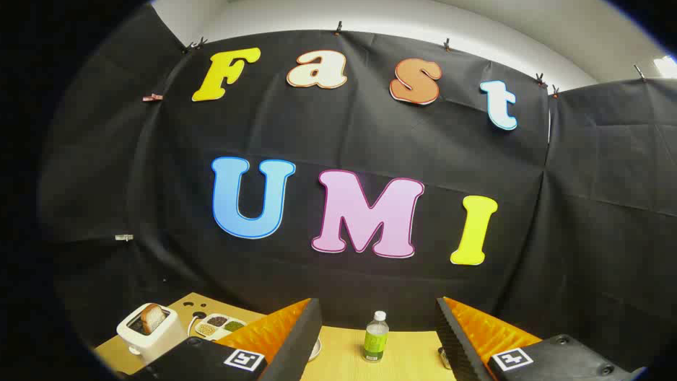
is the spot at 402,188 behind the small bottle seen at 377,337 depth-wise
Yes
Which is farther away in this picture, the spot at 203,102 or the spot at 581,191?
spot at 203,102
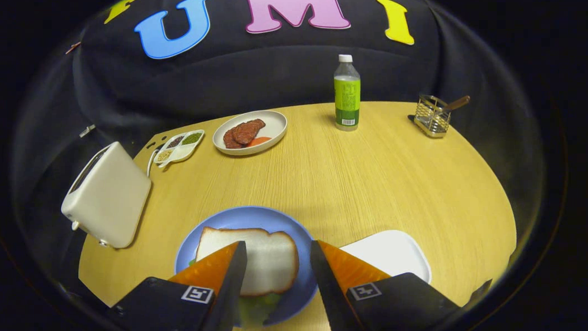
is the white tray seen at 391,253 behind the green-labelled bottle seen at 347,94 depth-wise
No
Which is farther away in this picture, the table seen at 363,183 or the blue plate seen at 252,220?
table
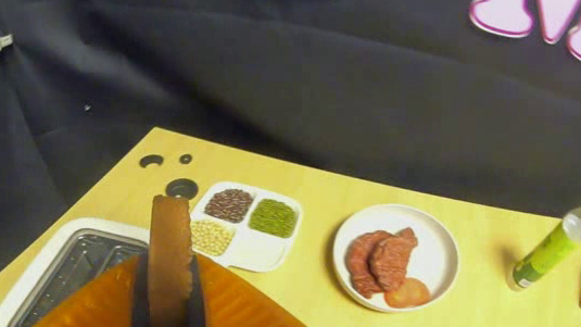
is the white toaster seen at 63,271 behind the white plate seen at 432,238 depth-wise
No
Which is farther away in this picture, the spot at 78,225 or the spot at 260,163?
spot at 260,163
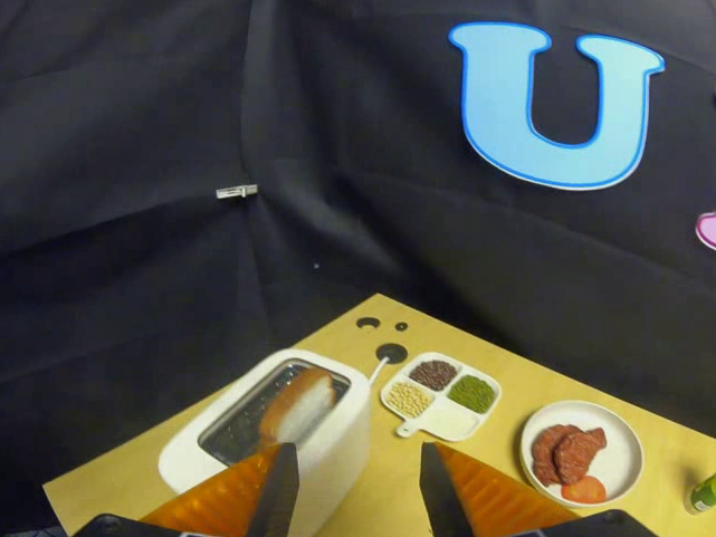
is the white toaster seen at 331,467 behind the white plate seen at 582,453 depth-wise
No
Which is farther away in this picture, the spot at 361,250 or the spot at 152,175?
spot at 361,250
